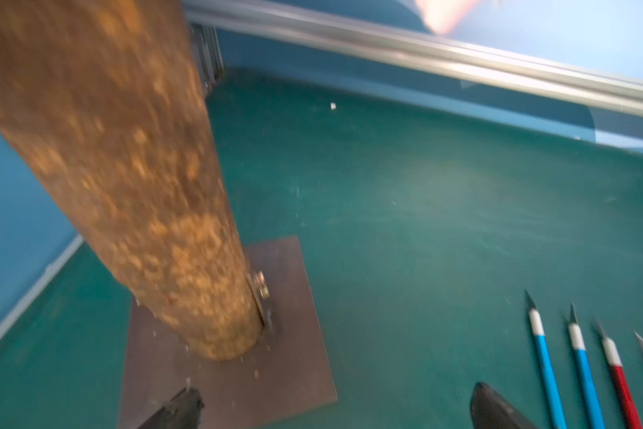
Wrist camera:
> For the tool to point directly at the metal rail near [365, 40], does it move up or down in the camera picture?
up
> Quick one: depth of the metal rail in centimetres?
34.5
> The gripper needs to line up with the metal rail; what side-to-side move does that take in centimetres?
3.8 to the right
